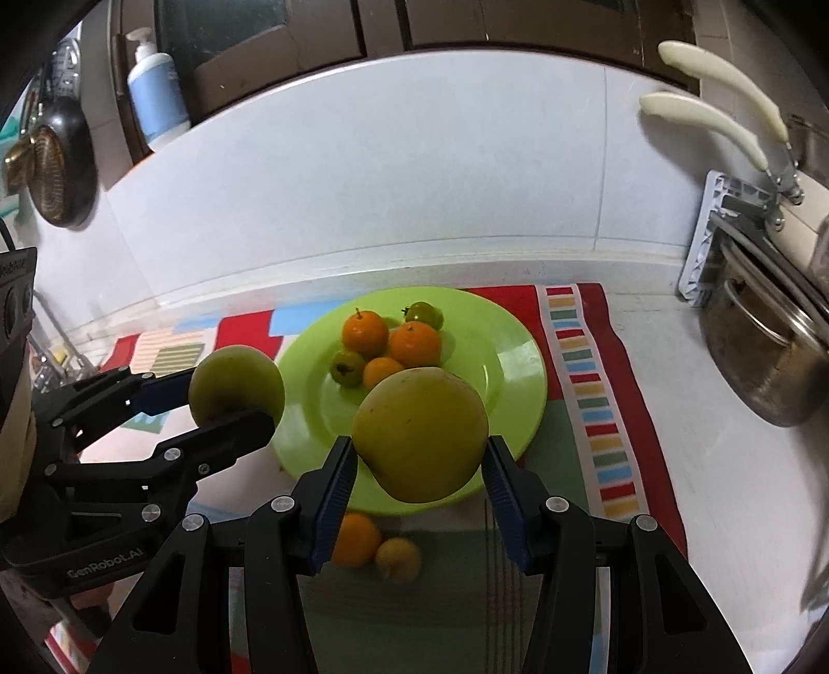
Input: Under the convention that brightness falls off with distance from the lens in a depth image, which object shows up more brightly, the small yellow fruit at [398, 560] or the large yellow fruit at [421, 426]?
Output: the large yellow fruit
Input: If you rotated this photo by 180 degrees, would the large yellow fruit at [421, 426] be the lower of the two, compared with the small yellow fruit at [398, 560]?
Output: yes
